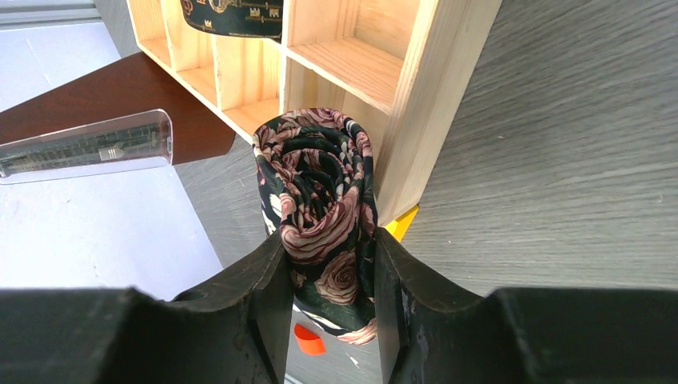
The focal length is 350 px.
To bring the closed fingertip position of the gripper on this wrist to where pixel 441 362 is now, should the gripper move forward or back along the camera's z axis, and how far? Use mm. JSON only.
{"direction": "back", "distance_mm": 95}

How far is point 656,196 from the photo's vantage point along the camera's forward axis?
137 millimetres

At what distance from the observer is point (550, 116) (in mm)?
152

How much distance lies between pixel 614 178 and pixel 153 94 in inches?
13.79

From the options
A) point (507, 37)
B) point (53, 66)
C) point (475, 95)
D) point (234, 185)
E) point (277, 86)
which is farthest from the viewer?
point (53, 66)

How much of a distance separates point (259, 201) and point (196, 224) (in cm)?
34.6

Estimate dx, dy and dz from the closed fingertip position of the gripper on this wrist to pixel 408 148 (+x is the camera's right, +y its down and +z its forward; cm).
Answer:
(3.5, -3.8, 1.4)

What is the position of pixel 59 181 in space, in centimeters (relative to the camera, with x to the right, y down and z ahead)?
(-46.6, -2.0, 56.6)

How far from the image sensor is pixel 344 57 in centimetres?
18.0

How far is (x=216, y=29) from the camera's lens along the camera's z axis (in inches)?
6.66

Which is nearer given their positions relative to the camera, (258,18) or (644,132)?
(644,132)

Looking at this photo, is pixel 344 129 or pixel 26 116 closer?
pixel 344 129

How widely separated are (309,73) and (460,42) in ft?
0.299

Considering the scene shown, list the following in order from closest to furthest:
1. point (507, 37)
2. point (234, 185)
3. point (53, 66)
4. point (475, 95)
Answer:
point (507, 37)
point (475, 95)
point (234, 185)
point (53, 66)

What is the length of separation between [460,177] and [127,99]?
0.970 feet

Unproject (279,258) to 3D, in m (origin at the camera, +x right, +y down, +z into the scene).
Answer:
(-0.018, 0.020, 0.103)

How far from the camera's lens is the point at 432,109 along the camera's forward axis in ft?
0.514

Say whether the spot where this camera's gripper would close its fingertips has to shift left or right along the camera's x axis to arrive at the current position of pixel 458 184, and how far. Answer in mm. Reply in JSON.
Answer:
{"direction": "right", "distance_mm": 71}

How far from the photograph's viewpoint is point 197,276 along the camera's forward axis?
678 mm

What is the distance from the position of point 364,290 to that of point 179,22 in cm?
25.9

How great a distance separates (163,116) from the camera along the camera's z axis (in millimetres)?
320

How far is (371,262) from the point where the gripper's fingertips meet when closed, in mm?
23

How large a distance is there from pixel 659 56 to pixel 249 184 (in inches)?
14.19

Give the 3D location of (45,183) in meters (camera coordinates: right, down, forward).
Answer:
(-0.480, -0.015, 0.554)

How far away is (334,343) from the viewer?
0.415 meters

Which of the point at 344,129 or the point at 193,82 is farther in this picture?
the point at 193,82

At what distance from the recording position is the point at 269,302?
0.084 m
